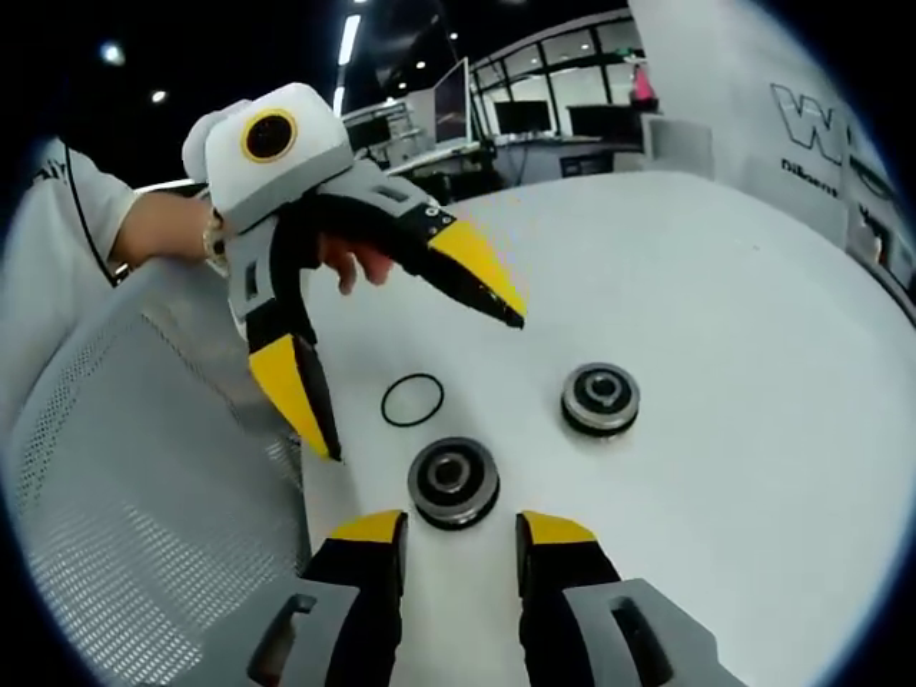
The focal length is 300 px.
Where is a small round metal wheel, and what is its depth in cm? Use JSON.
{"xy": [452, 478], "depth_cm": 12.6}
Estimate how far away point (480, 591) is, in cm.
10.3
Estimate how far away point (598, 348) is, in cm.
18.9
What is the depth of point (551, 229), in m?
0.354
